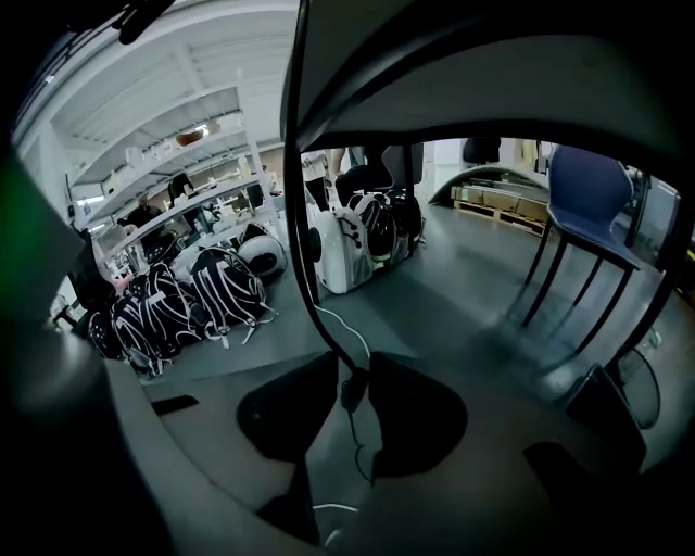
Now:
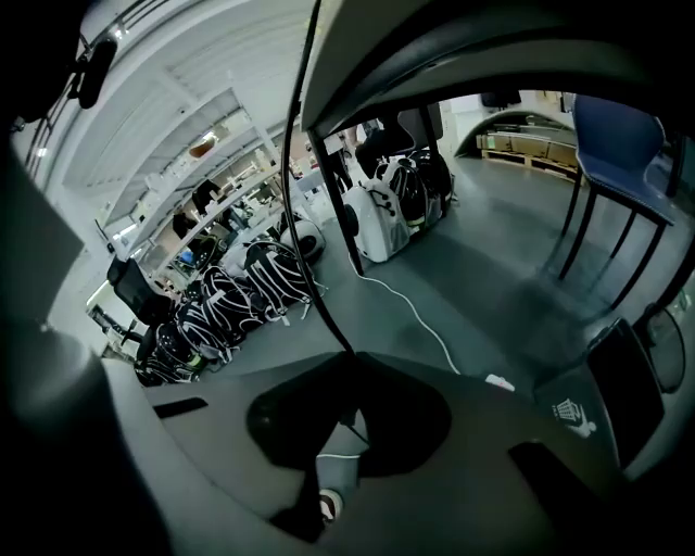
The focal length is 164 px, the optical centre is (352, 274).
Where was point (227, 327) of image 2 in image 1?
[162, 335]
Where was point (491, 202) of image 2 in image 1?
[457, 249]
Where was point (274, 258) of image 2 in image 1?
[224, 270]
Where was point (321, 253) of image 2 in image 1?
[280, 275]
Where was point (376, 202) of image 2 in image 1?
[343, 231]
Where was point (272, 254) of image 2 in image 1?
[222, 265]
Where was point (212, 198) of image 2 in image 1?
[184, 191]
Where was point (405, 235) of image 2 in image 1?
[368, 269]
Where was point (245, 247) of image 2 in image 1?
[199, 250]
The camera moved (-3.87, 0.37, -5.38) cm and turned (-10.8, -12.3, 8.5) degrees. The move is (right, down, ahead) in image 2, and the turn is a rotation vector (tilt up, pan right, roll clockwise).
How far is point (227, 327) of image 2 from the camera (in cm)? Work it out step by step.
In image 1: (162, 335)
Lens distortion: too large to triangulate
Depth: about 91.3 cm
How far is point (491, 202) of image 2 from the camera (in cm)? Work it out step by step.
In image 1: (457, 249)
Lens distortion: too large to triangulate
Depth: about 87.0 cm
